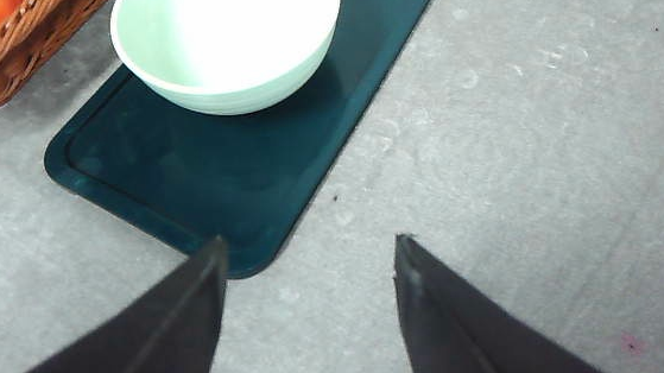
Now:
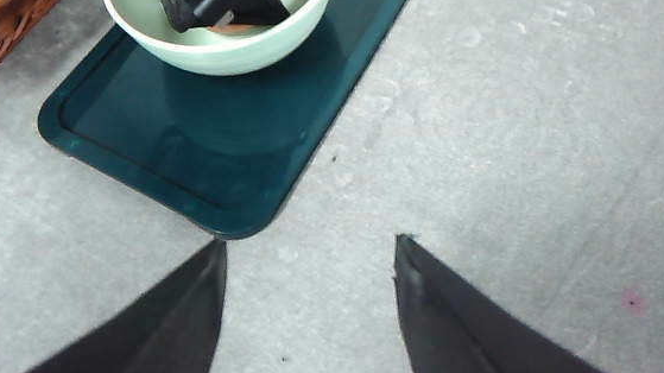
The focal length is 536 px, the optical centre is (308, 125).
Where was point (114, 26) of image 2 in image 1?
[121, 66]
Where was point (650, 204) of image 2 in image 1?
[647, 246]
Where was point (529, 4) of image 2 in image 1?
[525, 46]
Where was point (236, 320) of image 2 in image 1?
[238, 362]
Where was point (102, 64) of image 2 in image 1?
[109, 103]
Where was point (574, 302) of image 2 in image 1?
[574, 345]
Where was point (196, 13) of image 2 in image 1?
moved
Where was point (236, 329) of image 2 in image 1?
[238, 371]
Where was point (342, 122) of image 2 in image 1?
[343, 162]
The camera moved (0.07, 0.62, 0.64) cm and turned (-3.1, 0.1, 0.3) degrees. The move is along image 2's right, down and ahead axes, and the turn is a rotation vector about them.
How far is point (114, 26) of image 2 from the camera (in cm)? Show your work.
Match in image 1: (121, 66)
Lens distortion: small
Without the rotation = (121, 66) rotated by (3.1, -0.1, -0.3) degrees = (118, 37)
Disparity in y = 37 - 26 = 11 px
Pixels from centre = 37 - 125 = -88 px
Depth = (focal length * move down - pixels from centre * move ahead) / disparity = (536 * 0.62 - (-88) * 0.64) / 11 = (332.32 - (-56.32)) / 11 = 388.64 / 11 = 35.3 cm
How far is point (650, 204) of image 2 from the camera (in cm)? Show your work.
Match in image 1: (647, 246)
Lens distortion: small
Without the rotation = (647, 246) rotated by (3.1, -0.1, -0.3) degrees = (643, 214)
Disparity in y = 214 - 204 = 10 px
Pixels from centre = 214 - 125 = 89 px
Depth = (focal length * move down - pixels from centre * move ahead) / disparity = (536 * 0.62 - 89 * 0.64) / 10 = (332.32 - 56.96) / 10 = 275.36 / 10 = 27.5 cm
